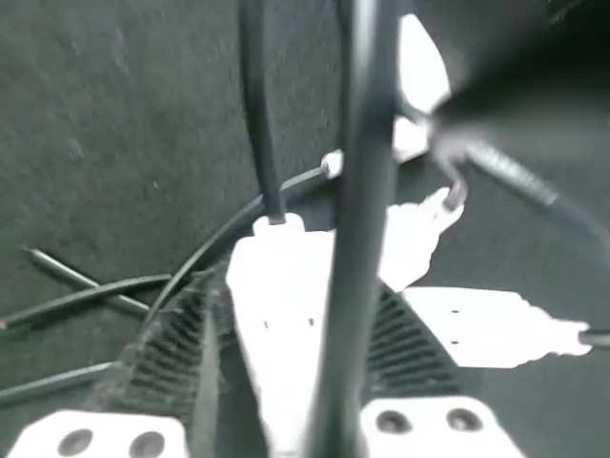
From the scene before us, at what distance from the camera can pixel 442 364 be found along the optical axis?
9.2 cm

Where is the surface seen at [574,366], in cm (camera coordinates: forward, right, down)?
(22.7, 14.4, 7.6)

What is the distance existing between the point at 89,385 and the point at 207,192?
0.254 feet

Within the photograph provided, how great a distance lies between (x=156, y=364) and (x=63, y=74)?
117mm

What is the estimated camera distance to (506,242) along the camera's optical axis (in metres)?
0.220

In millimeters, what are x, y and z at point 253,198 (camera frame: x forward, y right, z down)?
(174, -19, -10)

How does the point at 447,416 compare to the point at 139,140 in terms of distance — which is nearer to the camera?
the point at 447,416

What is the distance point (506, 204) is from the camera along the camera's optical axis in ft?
0.735

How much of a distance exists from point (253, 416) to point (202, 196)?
0.085 meters

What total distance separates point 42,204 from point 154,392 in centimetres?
9.3

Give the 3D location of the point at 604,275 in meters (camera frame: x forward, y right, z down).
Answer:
(0.245, 0.172, 0.030)

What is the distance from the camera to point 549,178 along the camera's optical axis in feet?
0.779

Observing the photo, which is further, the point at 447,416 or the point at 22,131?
the point at 22,131

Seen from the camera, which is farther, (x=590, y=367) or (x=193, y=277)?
(x=590, y=367)

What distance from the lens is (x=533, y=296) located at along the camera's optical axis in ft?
0.732

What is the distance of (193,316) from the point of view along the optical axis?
106mm

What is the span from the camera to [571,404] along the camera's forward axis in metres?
0.224

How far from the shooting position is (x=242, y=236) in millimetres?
170

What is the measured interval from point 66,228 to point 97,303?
0.091 ft

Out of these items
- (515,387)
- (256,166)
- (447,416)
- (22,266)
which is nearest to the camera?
(447,416)

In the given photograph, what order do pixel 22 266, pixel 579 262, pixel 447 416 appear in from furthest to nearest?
1. pixel 579 262
2. pixel 22 266
3. pixel 447 416

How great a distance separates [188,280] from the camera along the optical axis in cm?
15.9

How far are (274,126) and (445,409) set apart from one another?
13.2cm
